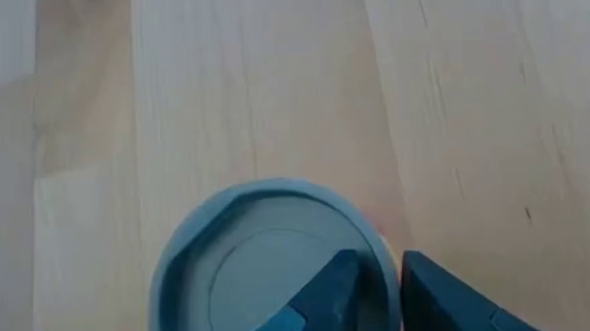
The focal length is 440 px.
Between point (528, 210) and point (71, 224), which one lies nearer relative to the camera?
point (528, 210)

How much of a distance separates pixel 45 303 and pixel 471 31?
178 millimetres

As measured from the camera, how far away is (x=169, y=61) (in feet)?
0.58

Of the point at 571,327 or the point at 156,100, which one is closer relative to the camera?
the point at 571,327

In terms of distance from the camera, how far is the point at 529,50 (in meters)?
0.13

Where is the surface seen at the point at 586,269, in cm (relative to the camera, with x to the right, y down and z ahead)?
(7.9, 2.8, 11.0)

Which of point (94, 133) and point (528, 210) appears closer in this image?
point (528, 210)

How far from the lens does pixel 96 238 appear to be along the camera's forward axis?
16.7cm

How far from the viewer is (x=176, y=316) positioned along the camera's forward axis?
0.385ft

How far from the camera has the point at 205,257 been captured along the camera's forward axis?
118 millimetres

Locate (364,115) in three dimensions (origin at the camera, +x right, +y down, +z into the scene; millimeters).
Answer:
(23, -16, 144)

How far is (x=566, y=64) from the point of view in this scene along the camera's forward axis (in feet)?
0.41

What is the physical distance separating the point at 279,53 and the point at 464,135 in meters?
0.07

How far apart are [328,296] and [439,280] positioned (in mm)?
23

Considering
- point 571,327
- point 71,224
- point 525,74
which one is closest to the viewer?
point 571,327

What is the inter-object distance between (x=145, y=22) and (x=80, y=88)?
38mm

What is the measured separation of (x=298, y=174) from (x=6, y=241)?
0.12 meters

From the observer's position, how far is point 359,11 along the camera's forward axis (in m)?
0.15

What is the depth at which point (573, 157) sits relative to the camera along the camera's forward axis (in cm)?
11.9

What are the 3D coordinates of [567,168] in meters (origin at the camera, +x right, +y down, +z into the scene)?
(0.078, 0.001, 0.118)

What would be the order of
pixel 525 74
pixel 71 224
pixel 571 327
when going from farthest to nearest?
1. pixel 71 224
2. pixel 525 74
3. pixel 571 327

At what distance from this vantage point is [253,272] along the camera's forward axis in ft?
0.38

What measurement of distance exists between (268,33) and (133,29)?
0.06 meters
